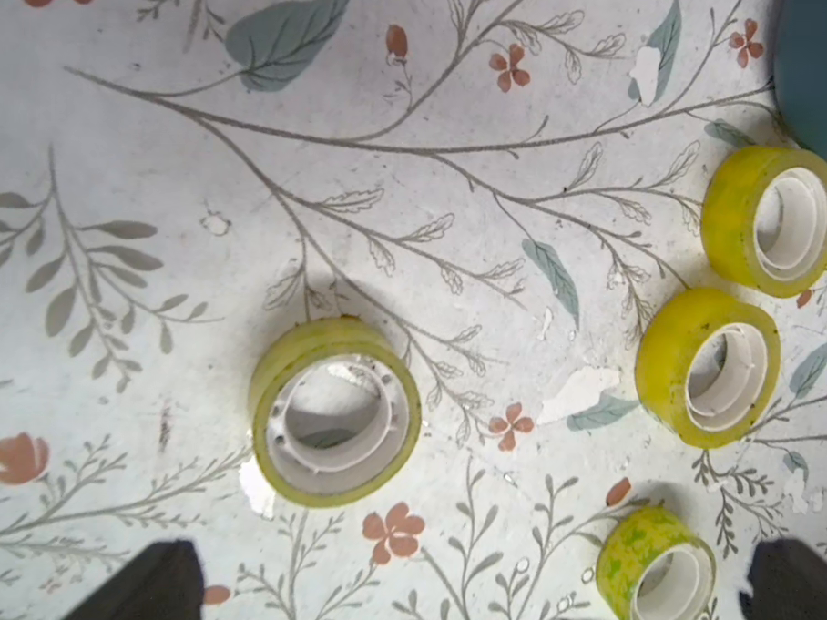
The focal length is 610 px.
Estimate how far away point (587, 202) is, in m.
0.195
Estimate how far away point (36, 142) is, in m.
0.133
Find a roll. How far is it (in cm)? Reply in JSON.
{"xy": [791, 211], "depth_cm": 22.4}
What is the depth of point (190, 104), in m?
0.144
